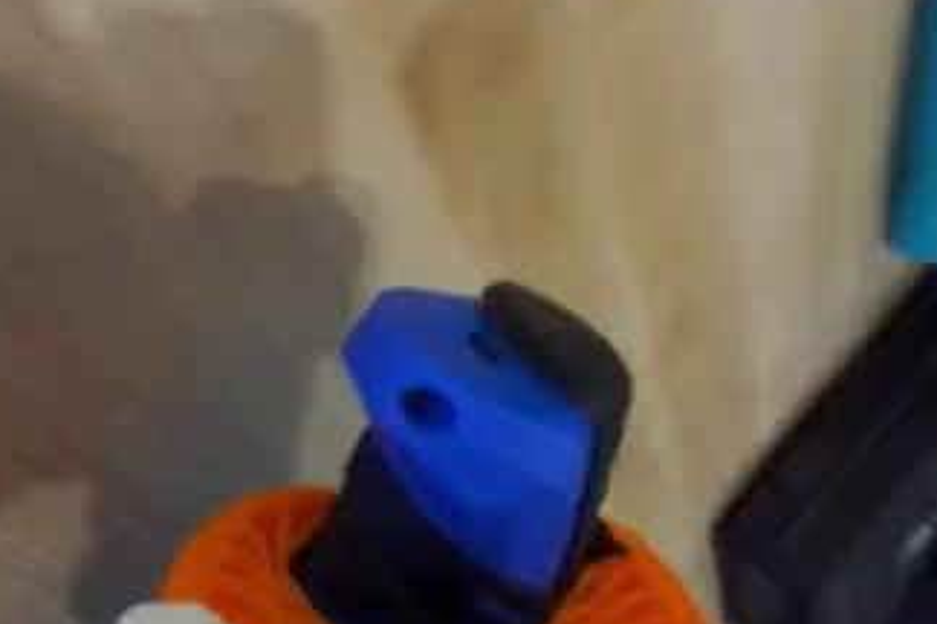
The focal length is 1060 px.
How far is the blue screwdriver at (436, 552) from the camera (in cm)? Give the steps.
Physical size ≈ 3.9 cm
Edges: (324, 523), (567, 587)
Size in pixels = sqrt((567 - 324)^2 + (587 - 523)^2) = 251 px
Depth = focal length * physical size / size in pixels = 1060 * 3.9 / 251 = 16.5 cm
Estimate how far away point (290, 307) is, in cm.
20.0
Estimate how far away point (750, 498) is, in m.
0.46
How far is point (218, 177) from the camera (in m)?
0.17
